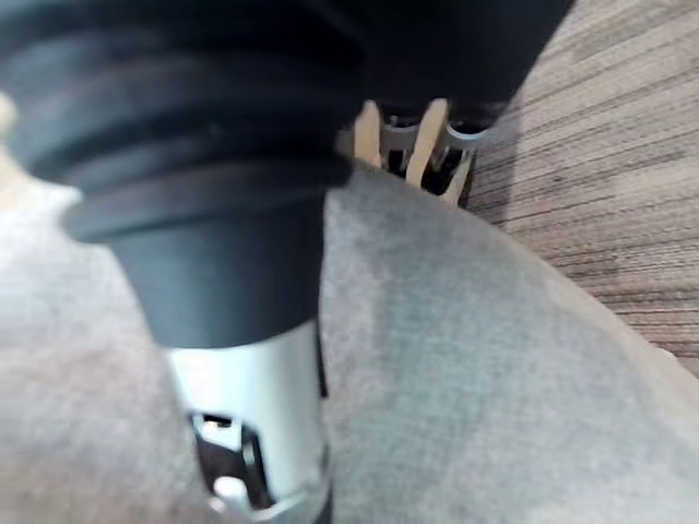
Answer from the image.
How far from the camera would you say the fabric seen at <492, 359> is? Tell me briefly.
=> The depth is 10.8 centimeters.
Is the surface at <223, 165> nearer the camera than the surface at <55, 158>, or is it the reverse? Tell me briefly.
=> Closer: the surface at <223, 165>
how far is the fabric seen at <492, 359> from the surface at <511, 338> in real life
Tell me briefly.
=> Approximately 0.9 centimeters.
